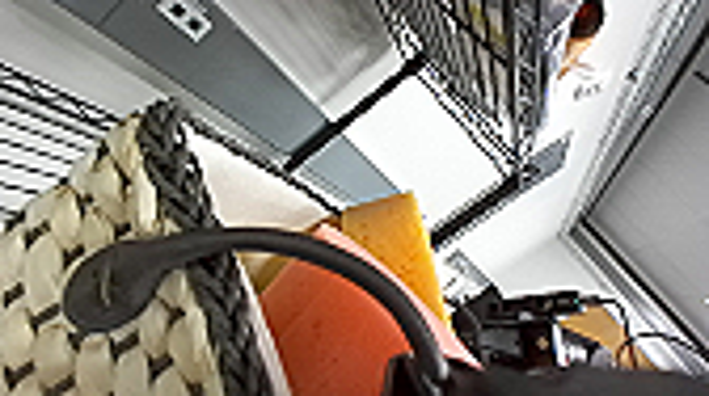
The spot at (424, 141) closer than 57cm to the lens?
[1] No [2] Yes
[1] No
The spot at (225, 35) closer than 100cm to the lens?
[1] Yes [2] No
[1] Yes
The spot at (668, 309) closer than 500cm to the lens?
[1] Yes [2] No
[1] Yes
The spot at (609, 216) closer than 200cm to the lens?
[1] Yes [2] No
[2] No
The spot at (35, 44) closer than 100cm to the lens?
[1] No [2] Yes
[2] Yes
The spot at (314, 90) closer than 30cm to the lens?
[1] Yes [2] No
[2] No
